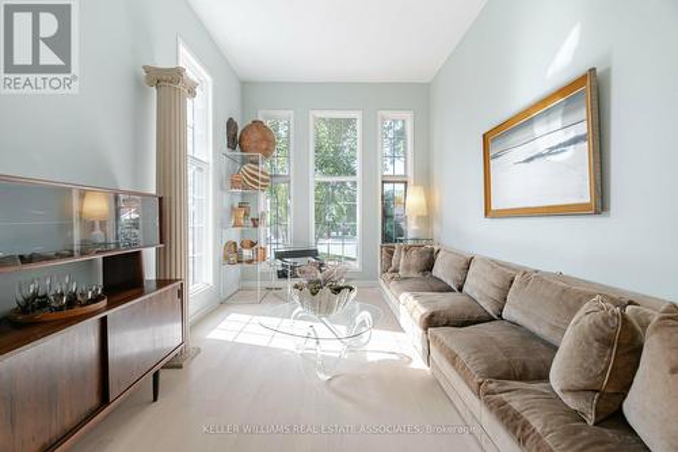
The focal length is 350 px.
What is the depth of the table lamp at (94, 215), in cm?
186.5
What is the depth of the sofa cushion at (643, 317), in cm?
139.1
